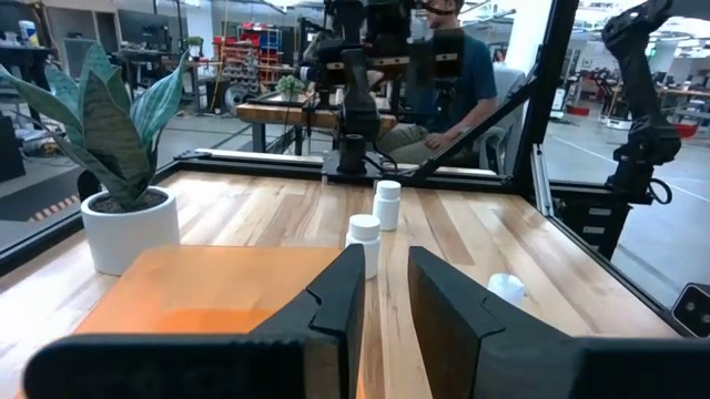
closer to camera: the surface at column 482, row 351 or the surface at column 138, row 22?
surface at column 482, row 351

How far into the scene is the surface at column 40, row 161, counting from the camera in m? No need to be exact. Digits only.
3.2

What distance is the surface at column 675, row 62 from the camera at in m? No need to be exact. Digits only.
3.9

